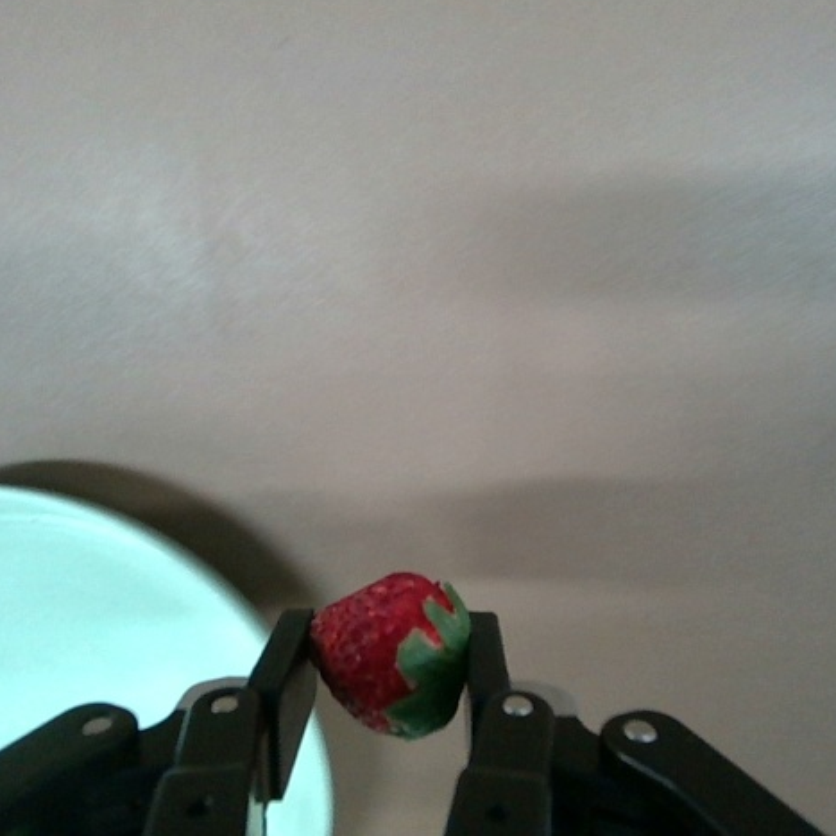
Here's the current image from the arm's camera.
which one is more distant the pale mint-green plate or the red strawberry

the pale mint-green plate

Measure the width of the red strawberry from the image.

3.1 centimeters

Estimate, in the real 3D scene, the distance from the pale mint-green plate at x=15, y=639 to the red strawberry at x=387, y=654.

16.9 centimeters

